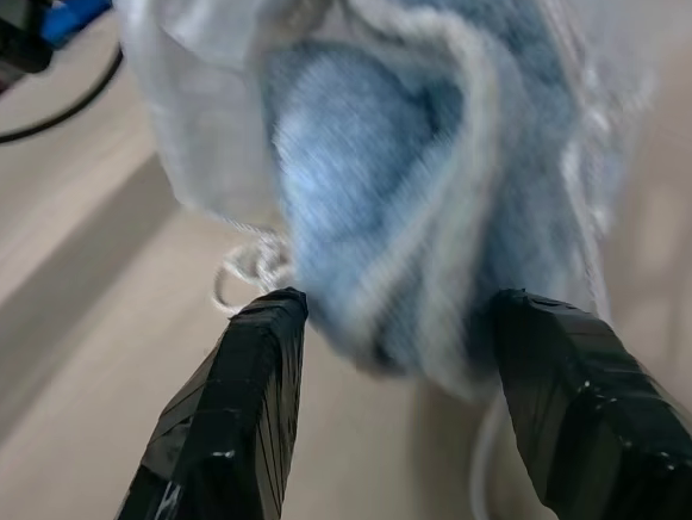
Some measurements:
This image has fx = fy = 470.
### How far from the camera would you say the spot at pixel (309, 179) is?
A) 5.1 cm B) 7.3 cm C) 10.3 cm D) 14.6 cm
C

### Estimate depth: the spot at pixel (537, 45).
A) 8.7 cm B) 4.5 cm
A

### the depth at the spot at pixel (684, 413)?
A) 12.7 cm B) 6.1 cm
B

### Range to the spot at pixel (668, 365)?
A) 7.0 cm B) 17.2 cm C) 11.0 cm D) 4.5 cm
C

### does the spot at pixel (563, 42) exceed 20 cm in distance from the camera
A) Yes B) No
B

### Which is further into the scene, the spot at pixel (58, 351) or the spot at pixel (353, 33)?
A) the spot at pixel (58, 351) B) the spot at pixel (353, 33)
A

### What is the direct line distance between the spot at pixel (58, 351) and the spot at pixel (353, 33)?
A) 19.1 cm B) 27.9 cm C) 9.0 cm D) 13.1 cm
A

